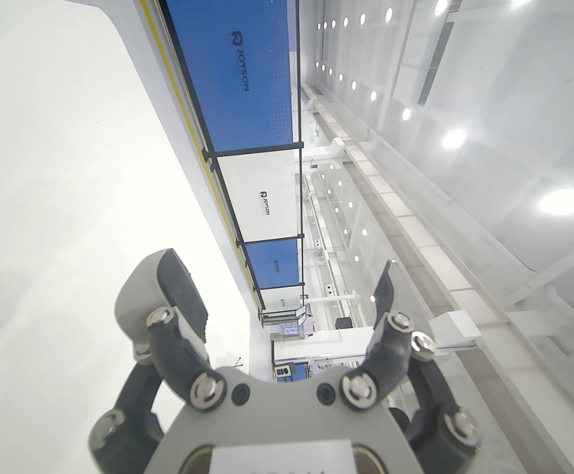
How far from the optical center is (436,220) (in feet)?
13.051

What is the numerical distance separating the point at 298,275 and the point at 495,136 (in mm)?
3195

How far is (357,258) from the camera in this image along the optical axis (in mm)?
5582

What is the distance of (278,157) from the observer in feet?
6.168

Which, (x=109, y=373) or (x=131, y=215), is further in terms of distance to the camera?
(x=131, y=215)

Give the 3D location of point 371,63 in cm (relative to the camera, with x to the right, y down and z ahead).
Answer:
(207.5, -406.1, 459.1)

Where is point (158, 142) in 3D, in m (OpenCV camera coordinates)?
(-0.198, -0.160, 0.326)

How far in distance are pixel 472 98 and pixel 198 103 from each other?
3686 mm

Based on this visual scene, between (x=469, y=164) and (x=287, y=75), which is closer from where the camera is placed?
(x=287, y=75)

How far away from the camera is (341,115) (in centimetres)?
627.2

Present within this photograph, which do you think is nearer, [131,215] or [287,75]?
[131,215]

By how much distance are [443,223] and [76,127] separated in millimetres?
4940

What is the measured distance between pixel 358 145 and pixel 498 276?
4396 millimetres

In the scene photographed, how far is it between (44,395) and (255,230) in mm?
2279

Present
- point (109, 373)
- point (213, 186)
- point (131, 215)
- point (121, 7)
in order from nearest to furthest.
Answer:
point (109, 373) < point (131, 215) < point (121, 7) < point (213, 186)

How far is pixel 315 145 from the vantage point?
6385 millimetres

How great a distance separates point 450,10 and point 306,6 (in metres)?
4.987

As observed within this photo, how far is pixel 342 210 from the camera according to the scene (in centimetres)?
608.7

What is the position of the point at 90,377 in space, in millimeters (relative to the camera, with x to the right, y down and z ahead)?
(-186, 132, 195)

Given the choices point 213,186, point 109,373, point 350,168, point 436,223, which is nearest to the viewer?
point 109,373

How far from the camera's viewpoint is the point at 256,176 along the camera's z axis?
1.994 m

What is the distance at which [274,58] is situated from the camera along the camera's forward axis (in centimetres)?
119.9

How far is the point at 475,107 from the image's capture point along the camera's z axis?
278.4cm
